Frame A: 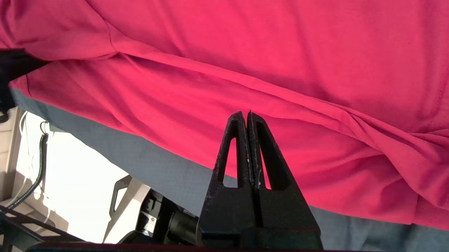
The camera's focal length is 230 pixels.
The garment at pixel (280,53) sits 0.225 meters from the camera.
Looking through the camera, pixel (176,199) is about 0.329 meters away.
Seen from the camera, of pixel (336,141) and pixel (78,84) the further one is pixel (78,84).
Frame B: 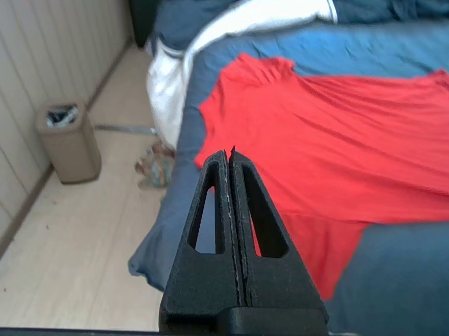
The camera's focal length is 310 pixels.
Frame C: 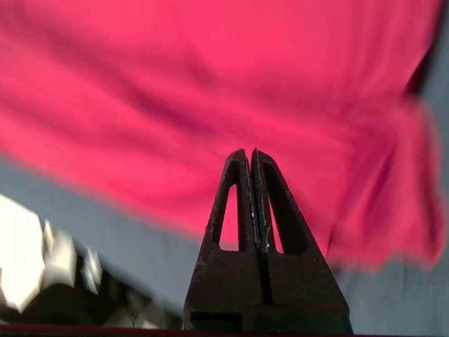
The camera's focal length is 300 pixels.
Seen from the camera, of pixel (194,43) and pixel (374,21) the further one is pixel (194,43).
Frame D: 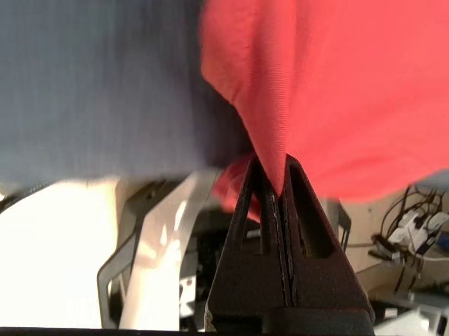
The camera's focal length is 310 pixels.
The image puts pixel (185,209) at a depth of 0.528 meters.
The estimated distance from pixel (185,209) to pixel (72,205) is 0.316 meters.
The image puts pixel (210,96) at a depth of 0.153 meters.
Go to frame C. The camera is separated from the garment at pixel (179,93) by 0.190 meters.
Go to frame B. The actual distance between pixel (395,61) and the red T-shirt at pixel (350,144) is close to 0.467 meters.
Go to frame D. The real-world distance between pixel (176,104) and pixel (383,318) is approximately 0.393 meters.
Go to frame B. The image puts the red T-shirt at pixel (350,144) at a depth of 0.576 meters.
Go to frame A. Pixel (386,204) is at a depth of 0.192 meters.
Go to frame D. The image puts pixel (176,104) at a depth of 0.151 meters.
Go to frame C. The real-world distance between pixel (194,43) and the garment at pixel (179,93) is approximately 0.031 meters.
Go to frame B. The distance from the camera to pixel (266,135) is 0.597 meters.
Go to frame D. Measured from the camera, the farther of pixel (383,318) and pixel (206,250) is pixel (206,250).
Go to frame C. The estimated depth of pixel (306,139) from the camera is 0.167 meters.
